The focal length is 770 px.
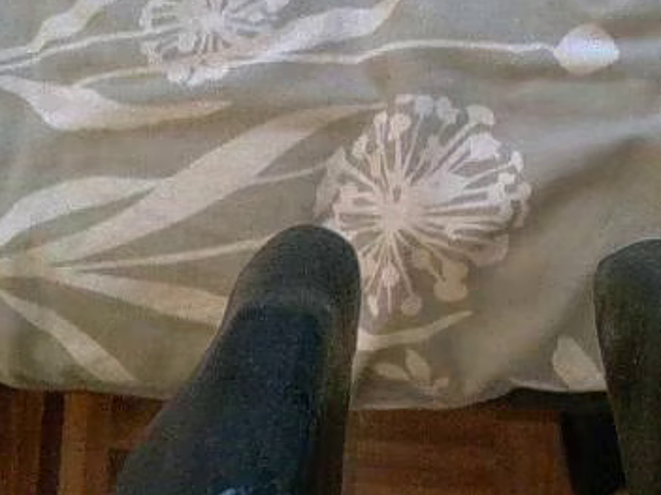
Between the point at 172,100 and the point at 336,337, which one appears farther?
the point at 172,100

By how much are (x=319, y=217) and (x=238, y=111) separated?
50mm

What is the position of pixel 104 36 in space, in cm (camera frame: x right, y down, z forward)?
(-8.8, -8.2, 30.4)

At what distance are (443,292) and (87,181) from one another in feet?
0.472

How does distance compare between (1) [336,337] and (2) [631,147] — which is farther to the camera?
(2) [631,147]

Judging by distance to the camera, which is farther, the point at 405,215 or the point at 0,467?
the point at 0,467

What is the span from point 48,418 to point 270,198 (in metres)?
0.671

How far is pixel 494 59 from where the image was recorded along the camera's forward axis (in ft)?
0.845

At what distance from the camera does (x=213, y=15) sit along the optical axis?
292mm

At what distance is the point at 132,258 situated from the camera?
0.988 ft

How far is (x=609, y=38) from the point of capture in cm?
24.6

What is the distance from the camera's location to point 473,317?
26.8cm

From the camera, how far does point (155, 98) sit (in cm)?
29.6

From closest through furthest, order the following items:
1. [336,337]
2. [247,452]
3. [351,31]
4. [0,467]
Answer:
[247,452] → [336,337] → [351,31] → [0,467]

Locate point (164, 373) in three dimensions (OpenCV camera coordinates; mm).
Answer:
(-67, 51, 321)

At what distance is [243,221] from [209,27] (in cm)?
7.5

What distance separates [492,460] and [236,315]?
0.663m

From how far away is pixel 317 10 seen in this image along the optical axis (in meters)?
0.280

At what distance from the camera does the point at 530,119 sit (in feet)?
0.828

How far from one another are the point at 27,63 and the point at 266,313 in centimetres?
27.5

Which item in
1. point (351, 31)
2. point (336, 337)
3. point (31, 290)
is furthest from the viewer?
point (31, 290)

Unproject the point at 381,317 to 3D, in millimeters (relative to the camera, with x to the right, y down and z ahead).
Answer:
(18, 25, 276)

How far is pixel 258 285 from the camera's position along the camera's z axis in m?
0.084
